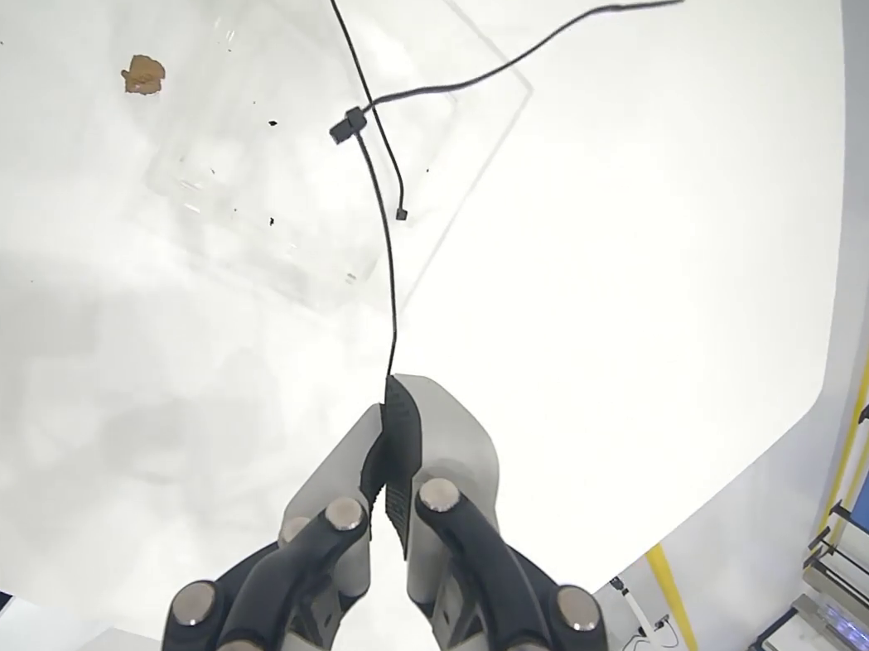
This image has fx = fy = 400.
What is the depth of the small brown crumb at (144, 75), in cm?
13.0
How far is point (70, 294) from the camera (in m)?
0.16
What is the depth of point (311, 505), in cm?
8.4
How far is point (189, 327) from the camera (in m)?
0.18
